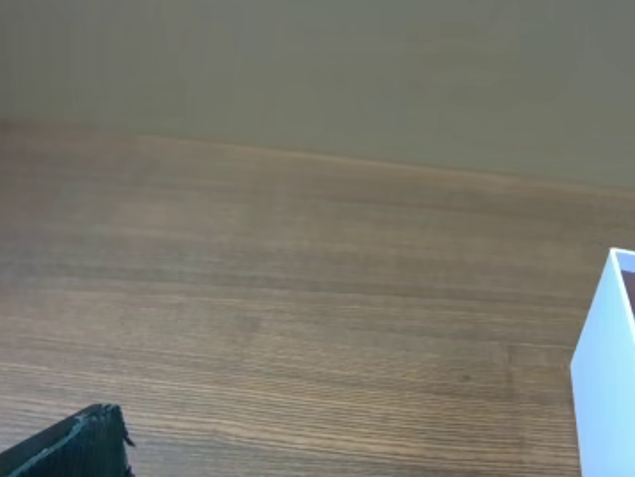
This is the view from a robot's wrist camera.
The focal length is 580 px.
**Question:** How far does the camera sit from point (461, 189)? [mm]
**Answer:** 565 mm, roughly.

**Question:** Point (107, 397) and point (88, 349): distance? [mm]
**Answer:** About 43 mm.

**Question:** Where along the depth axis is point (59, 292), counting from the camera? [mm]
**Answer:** 405 mm or so.

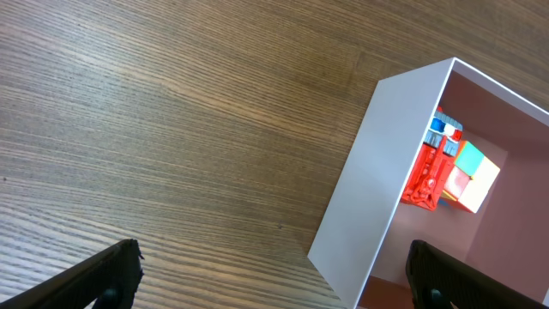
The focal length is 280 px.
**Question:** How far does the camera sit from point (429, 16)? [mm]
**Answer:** 286 mm, roughly.

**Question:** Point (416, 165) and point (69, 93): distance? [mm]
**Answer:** About 281 mm.

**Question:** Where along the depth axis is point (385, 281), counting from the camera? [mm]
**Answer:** 287 mm or so.

